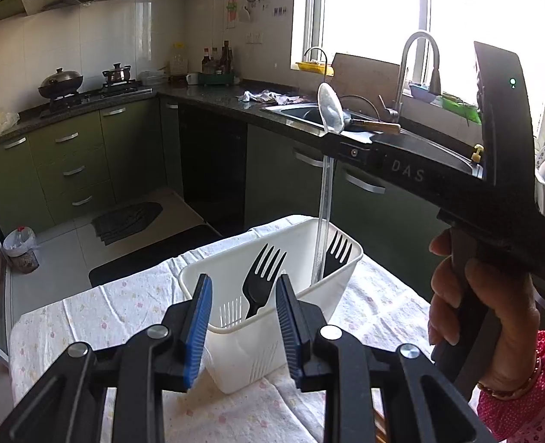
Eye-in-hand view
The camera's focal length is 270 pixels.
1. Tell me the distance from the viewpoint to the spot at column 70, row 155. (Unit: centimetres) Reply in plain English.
The spot at column 70, row 155 appears at a camera distance of 121.4 centimetres.
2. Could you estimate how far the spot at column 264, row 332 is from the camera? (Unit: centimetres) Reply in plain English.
The spot at column 264, row 332 appears at a camera distance of 17.7 centimetres.
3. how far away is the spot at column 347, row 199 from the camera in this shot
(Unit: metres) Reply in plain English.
Seen from the camera, the spot at column 347, row 199 lies at a depth of 0.758 metres.
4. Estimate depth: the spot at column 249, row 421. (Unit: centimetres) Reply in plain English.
The range from the camera to the spot at column 249, row 421 is 21.9 centimetres.
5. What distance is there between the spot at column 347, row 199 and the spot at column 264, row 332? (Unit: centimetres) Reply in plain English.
The spot at column 347, row 199 and the spot at column 264, row 332 sit about 63.9 centimetres from each other.
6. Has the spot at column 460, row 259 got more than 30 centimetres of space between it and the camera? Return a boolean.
false
